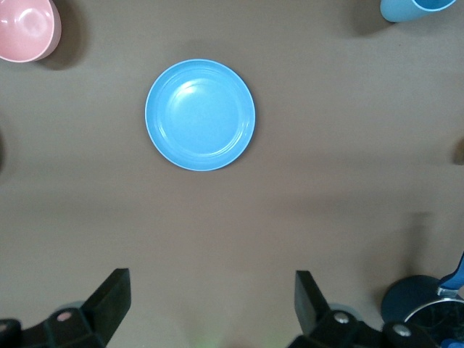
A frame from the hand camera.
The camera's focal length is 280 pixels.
1. Please report the distance between the fingertips and the blue plate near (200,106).
40.1 centimetres.
